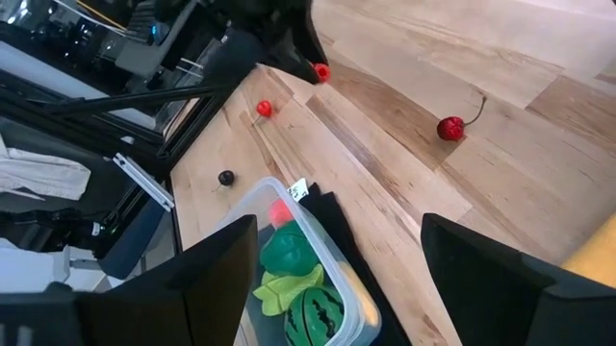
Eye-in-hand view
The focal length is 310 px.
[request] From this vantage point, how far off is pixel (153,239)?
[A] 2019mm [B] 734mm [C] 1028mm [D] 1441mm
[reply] D
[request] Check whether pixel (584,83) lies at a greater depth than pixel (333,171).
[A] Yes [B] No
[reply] B
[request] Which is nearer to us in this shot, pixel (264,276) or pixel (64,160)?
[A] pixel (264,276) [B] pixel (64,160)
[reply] A
